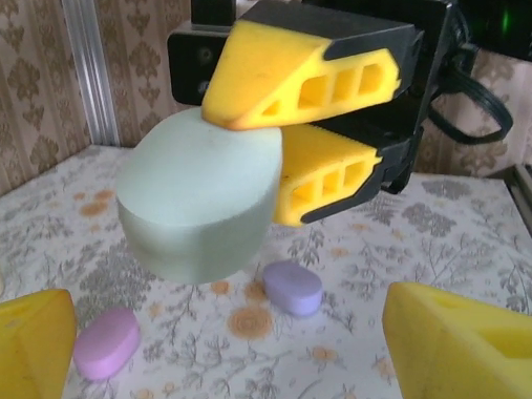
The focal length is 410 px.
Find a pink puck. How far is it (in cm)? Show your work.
Position in the image: (106, 344)
Endpoints: (89, 325), (125, 362)
Span in pixels = sqrt((125 - 89)^2 + (362 - 325)^2) = 52 px
Real span ≈ 4.3 cm
Distance from the camera = focal length * real span / span in pixels = 410 * 4.3 / 52 = 33.9 cm
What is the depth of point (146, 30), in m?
0.741
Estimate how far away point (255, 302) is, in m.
0.385
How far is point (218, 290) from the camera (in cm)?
40.6
